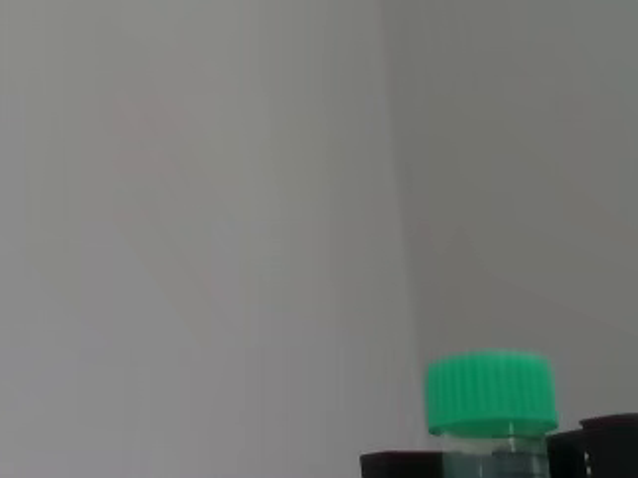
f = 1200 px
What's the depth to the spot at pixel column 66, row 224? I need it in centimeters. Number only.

70.1

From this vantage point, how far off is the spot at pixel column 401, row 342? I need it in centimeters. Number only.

97.8

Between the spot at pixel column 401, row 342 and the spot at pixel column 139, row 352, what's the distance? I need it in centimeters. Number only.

30.2

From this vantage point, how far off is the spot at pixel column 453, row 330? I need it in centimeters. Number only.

95.2

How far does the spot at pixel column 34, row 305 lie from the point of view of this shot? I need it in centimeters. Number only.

66.9

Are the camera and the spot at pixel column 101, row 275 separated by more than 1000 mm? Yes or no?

no

